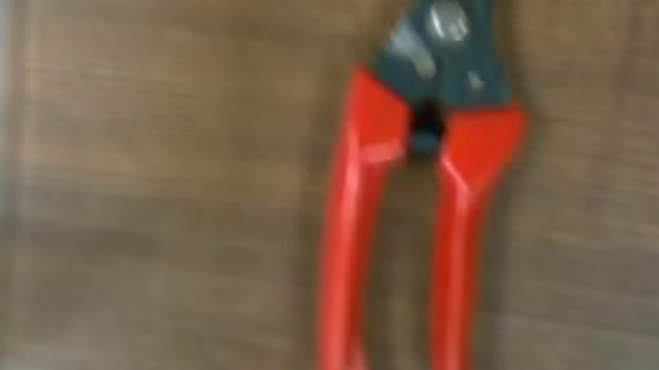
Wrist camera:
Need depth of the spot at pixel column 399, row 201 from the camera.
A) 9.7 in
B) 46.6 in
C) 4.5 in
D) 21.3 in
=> A)
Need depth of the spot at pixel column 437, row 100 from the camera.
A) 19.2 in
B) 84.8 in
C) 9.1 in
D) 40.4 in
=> C)
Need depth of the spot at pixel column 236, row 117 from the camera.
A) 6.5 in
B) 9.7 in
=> B)
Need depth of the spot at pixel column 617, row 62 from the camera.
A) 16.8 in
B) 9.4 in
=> B)
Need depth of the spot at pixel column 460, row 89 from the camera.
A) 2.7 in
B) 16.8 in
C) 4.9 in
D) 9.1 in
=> D)
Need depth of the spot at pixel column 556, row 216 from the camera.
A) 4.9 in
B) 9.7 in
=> B)
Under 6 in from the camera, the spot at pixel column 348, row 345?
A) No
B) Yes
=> A)
